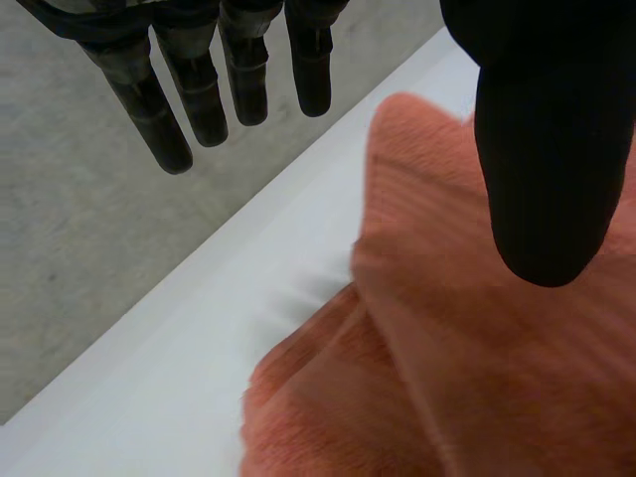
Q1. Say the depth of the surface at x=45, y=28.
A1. 48.1 cm.

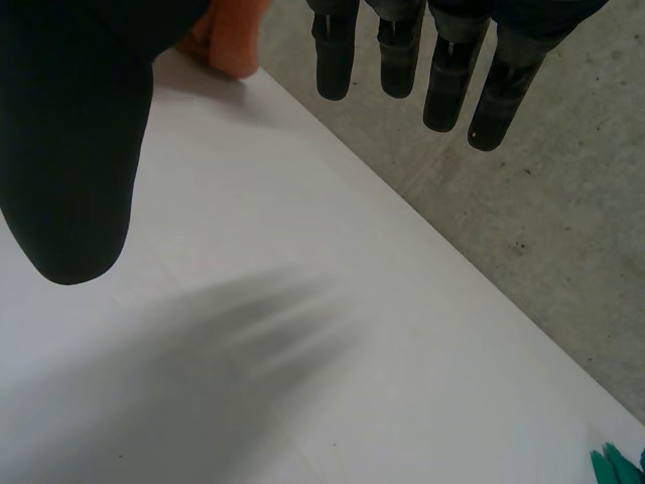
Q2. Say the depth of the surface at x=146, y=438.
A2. 17.0 cm.

